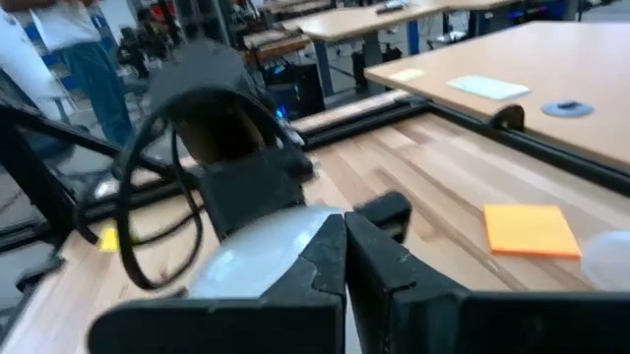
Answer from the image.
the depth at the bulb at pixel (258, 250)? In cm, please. 14.8
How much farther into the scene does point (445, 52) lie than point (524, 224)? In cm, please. 74.7
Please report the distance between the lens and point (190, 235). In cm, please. 47.4
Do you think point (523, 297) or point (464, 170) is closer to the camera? point (523, 297)
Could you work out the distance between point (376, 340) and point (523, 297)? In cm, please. 4.2
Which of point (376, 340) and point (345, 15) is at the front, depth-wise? point (376, 340)
